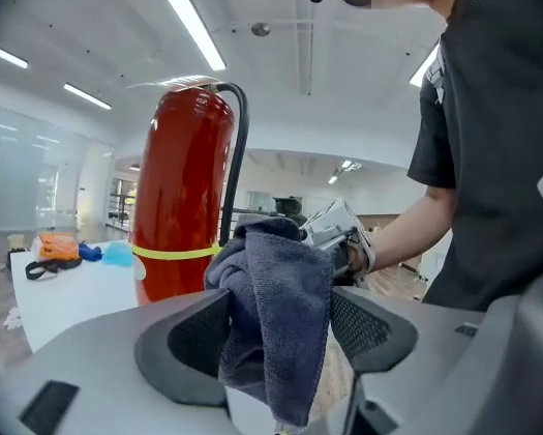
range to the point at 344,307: 7.2 centimetres.
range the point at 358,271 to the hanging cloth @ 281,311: 13.9 centimetres.
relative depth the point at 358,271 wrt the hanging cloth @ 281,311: 9.4 centimetres.
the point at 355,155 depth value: 255.9 centimetres.
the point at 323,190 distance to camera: 538.5 centimetres.
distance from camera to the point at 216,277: 9.8 centimetres.
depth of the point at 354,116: 248.1 centimetres.
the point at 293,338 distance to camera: 7.7 centimetres.
